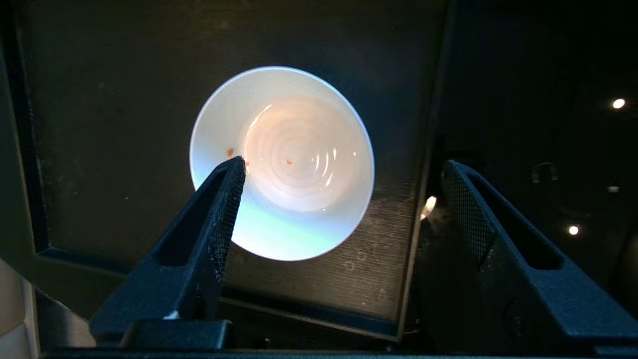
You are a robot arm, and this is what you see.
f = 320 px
Depth estimate for the point at <417, 174>, please. In centimeters, please. Answer: Maybe 21.9 cm.
Order the point at <616, 20> and the point at <168, 172> by distance to the camera: which is closest? Answer: Going with the point at <616, 20>.
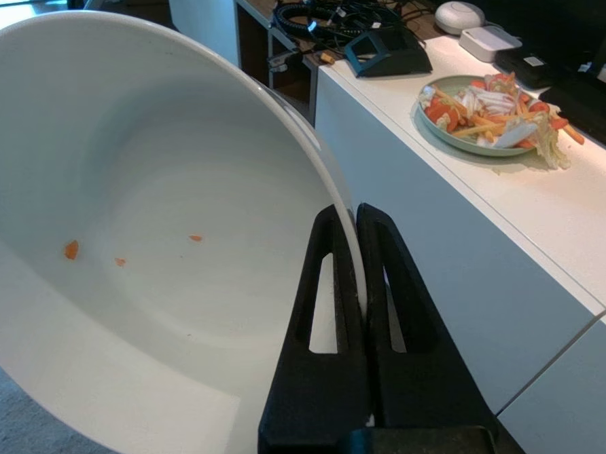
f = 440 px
Depth estimate for the point at <373, 161>, please. In centimeters, please. Answer: Maybe 72.3 cm.
Order the point at <518, 163> and the point at <595, 263> by distance to the camera: which is closest? Answer: Going with the point at <595, 263>.
